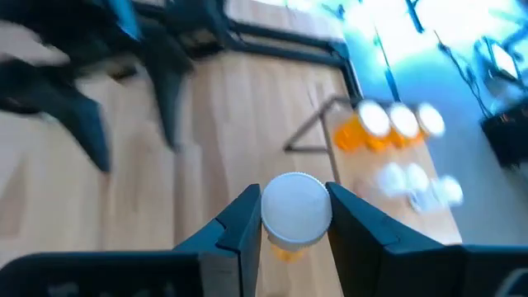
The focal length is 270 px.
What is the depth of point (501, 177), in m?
2.24
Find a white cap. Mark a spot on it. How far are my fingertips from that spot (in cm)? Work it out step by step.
Where the fingertips would meet: pixel (295, 195), depth ≈ 10.9 cm
White cap: pixel (295, 210), depth ≈ 9.1 cm
Forward = object depth − fingertip depth = 9.1 − 10.9 = -1.8 cm
Right of the fingertips ≈ -0.2 cm
Down from the fingertips ≈ 0.2 cm
Straight-line distance = √(forward² + right² + down²) = √((-1.8)² + (-0.2)² + 0.2²) = 1.8 cm
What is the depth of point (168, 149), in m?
0.44
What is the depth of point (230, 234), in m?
0.07
